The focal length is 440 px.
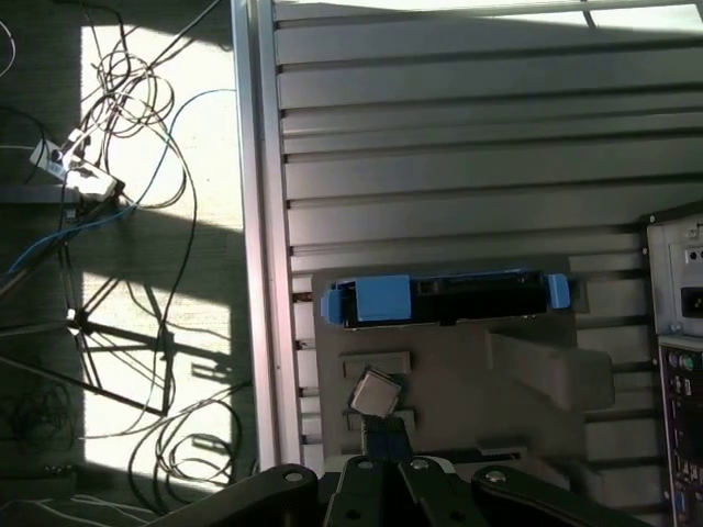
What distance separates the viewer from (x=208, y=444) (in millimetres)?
1192

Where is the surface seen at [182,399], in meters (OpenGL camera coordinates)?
(-0.466, -0.358, -1.193)

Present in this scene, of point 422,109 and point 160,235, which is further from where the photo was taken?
point 160,235

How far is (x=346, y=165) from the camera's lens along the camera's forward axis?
0.373m

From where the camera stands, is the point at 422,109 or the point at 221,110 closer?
the point at 422,109

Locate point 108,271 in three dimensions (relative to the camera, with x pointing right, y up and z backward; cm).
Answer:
(-67.6, -0.7, -119.8)

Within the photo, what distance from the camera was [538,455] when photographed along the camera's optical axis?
1.173ft

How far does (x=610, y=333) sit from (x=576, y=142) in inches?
6.60

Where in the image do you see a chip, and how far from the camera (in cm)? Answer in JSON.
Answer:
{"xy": [376, 391], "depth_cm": 34.5}

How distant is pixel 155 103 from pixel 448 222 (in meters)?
1.137

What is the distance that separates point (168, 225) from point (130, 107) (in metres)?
0.352

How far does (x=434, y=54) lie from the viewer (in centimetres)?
37.7

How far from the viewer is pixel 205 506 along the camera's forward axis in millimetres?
92

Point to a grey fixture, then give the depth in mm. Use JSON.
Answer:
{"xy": [538, 373], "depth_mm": 251}

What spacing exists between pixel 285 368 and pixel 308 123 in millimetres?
210

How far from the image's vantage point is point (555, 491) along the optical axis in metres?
0.100

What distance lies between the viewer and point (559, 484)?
335 millimetres

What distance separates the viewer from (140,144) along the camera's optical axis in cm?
120.9
